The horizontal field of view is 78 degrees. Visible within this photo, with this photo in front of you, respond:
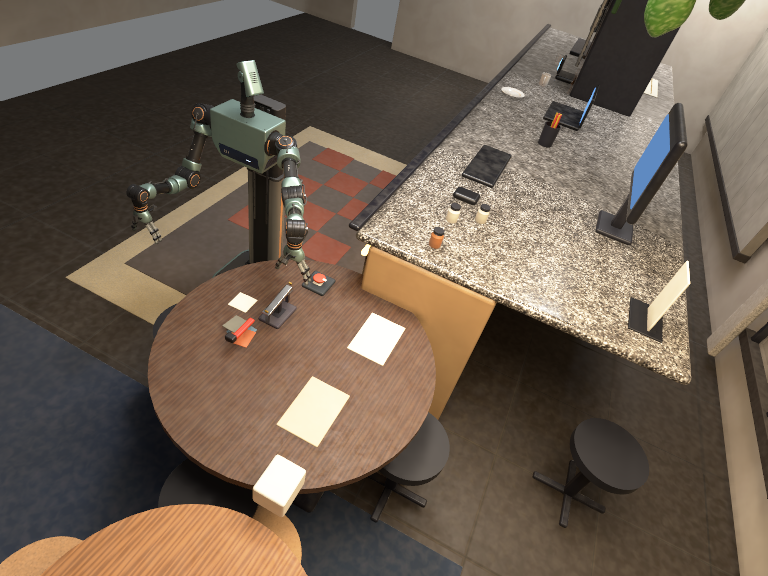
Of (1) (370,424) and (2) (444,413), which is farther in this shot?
(2) (444,413)

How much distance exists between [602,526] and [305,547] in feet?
5.149

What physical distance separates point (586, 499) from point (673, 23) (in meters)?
2.303

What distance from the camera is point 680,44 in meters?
6.040

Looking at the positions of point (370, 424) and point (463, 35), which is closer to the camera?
point (370, 424)

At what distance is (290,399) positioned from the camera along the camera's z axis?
1.869 metres

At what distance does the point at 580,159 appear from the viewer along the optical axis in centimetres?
324.5

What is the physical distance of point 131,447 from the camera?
236.5 centimetres

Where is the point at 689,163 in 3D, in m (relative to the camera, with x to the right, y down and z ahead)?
(4.164, -1.697, 6.451)

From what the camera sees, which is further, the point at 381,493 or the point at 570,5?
the point at 570,5

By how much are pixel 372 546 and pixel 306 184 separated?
3081 mm

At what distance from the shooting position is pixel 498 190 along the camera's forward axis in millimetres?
2724

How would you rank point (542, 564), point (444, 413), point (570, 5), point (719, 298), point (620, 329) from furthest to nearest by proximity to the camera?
point (570, 5)
point (719, 298)
point (444, 413)
point (542, 564)
point (620, 329)

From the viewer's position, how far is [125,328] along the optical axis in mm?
2870

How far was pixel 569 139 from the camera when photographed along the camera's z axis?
3.463 metres

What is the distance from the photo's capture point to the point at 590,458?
2.197 m

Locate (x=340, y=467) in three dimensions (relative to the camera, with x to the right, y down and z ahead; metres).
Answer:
(-0.157, 0.648, 1.708)

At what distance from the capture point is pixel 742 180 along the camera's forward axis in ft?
14.349

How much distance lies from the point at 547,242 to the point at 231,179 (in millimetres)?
2894

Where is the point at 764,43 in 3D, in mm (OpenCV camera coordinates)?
(4399, -2827, 5472)

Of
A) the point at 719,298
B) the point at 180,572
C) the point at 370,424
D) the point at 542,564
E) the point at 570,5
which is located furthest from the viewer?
the point at 570,5

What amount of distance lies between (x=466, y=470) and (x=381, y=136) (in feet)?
12.704

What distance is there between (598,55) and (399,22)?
14.228 ft
